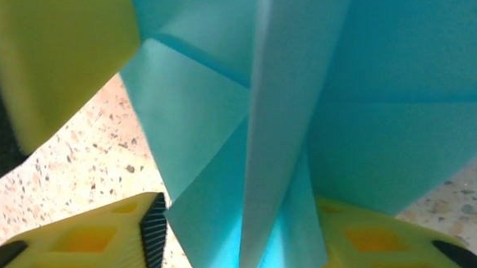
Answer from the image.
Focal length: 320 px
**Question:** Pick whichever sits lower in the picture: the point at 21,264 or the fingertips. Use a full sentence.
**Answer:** The point at 21,264 is lower in the picture.

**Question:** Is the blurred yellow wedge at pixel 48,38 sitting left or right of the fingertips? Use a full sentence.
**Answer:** In this image, the blurred yellow wedge at pixel 48,38 sits on the gripper's left.

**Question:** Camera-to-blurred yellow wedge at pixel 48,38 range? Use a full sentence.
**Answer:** From the look of it, the blurred yellow wedge at pixel 48,38 is 57mm from the camera.

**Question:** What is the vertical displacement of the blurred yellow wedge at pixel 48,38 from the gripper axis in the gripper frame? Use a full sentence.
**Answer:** Aligning the fingers with the blurred yellow wedge at pixel 48,38, as seen in the wrist camera, takes a vertical move of 55mm up.

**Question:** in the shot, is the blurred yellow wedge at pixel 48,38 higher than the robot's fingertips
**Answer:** Yes.

